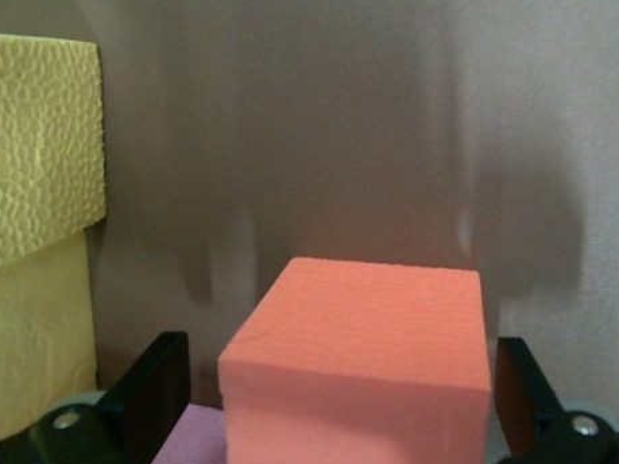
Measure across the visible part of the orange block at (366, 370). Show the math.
True size ≈ 5.8 cm
Edge pixels: (219, 370), (487, 370)
Size in pixels = 487 − 219 = 268 px
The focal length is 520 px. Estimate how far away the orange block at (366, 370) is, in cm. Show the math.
Distance from the camera = focal length × true size ÷ size in pixels = 520 × 5.8 ÷ 268 = 11.3 cm
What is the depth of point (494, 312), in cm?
16.3
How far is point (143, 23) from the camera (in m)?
0.161
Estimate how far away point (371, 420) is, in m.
0.110
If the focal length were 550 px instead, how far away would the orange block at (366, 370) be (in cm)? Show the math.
Distance from the camera = focal length × true size ÷ size in pixels = 550 × 5.8 ÷ 268 = 11.9 cm
